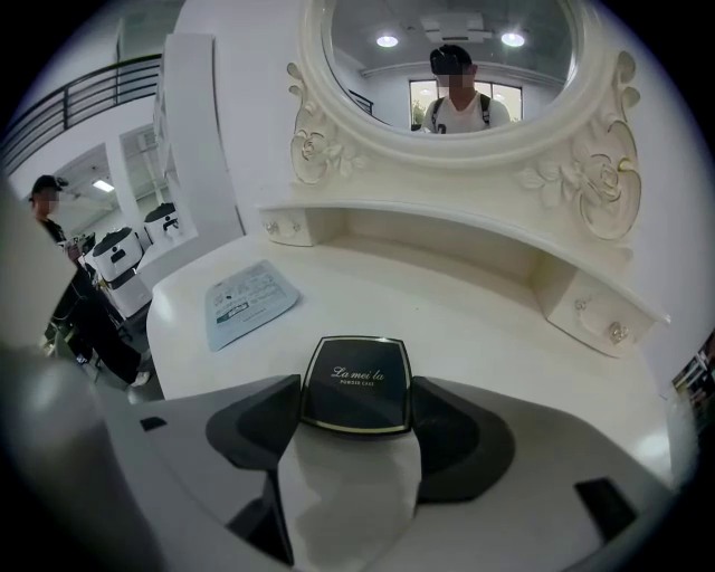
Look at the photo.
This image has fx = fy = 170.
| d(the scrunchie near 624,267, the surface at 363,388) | No scrunchie in view. |
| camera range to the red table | Red table not found. |
